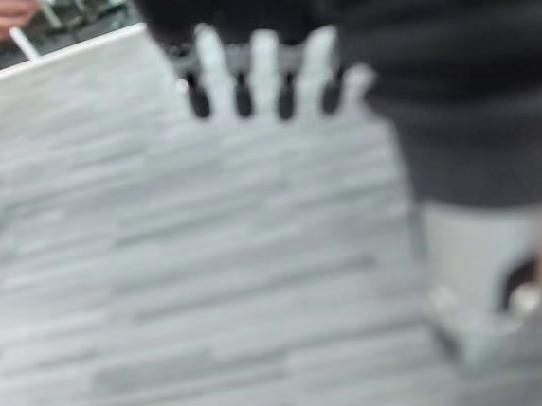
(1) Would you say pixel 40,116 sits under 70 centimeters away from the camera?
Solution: No.
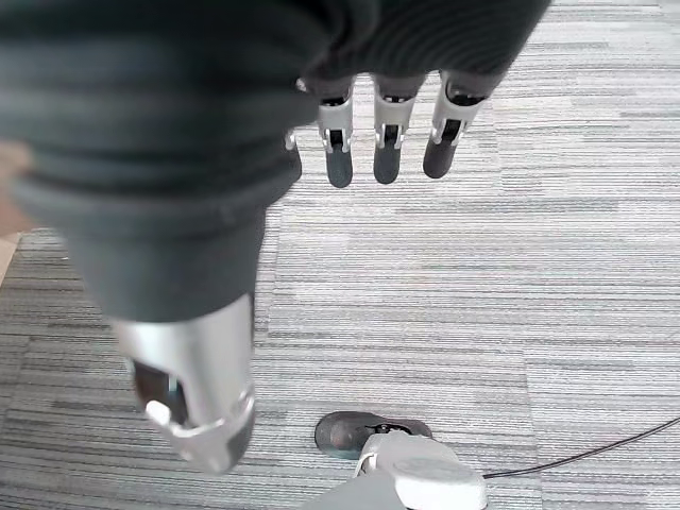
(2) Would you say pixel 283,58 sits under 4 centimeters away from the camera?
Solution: No.
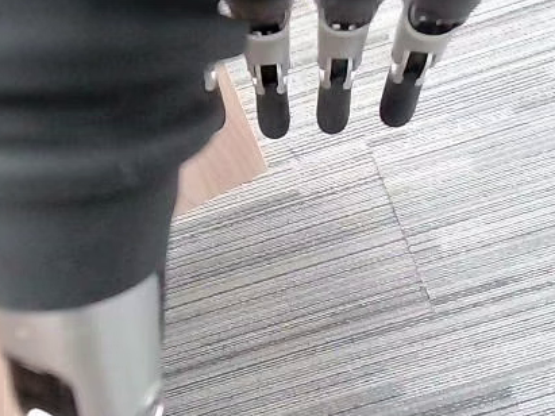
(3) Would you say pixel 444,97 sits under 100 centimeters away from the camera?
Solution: Yes.
